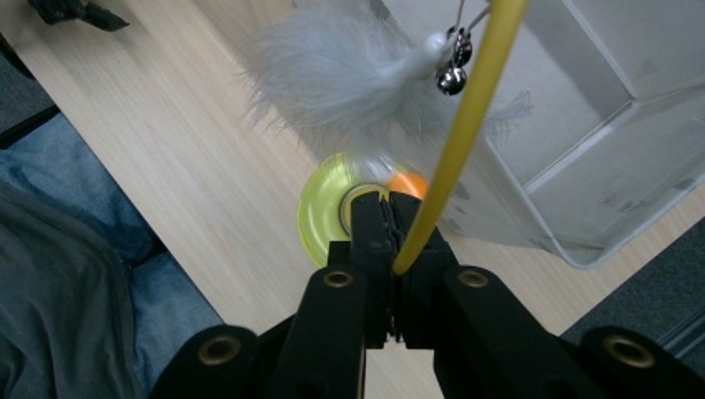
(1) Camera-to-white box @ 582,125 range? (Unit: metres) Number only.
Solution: 0.425
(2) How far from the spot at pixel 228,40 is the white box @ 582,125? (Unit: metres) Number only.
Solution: 0.429
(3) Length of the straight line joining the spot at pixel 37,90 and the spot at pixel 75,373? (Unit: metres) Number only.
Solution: 1.036
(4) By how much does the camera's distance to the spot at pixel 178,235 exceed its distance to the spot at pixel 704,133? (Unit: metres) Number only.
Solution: 0.141
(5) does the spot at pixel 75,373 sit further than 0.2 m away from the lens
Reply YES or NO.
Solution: YES
